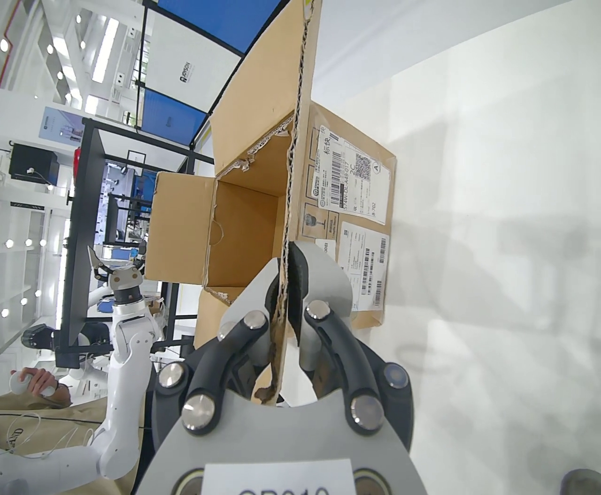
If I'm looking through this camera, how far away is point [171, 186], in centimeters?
43.1

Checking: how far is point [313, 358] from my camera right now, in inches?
3.4

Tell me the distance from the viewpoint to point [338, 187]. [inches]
9.2

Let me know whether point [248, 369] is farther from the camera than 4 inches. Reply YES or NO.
NO

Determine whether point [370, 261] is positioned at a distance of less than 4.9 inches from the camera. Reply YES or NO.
NO

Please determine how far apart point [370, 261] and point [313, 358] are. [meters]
0.215

